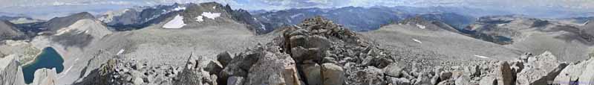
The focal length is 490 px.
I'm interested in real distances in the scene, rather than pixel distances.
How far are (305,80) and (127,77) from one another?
70.6 feet

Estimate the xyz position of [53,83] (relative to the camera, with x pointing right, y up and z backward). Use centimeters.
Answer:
(-1371, -227, -2738)

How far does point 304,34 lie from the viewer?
89.3 ft

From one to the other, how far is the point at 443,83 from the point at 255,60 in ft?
27.4

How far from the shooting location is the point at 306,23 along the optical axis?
33594 mm

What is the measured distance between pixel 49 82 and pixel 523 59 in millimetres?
24500

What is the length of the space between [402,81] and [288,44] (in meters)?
7.46

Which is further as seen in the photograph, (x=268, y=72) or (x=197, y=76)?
(x=197, y=76)

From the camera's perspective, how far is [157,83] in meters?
33.2

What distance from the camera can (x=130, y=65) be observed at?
44.9 metres

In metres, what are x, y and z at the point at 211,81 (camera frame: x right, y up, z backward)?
(-3.77, -1.71, -21.41)

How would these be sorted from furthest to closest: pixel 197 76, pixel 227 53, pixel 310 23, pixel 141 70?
1. pixel 141 70
2. pixel 310 23
3. pixel 227 53
4. pixel 197 76

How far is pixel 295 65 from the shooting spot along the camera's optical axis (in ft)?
69.8

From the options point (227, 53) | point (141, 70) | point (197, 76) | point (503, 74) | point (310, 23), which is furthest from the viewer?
point (141, 70)

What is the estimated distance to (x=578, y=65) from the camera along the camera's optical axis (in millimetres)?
14562

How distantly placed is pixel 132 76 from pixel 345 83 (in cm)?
2211

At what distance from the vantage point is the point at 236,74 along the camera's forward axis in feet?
69.5

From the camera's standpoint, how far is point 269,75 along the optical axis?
59.7 ft

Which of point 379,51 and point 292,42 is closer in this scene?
point 292,42

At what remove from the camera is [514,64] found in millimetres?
19859

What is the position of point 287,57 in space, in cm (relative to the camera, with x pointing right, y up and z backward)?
(-37, -61, -1942)

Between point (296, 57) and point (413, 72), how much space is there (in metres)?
6.10
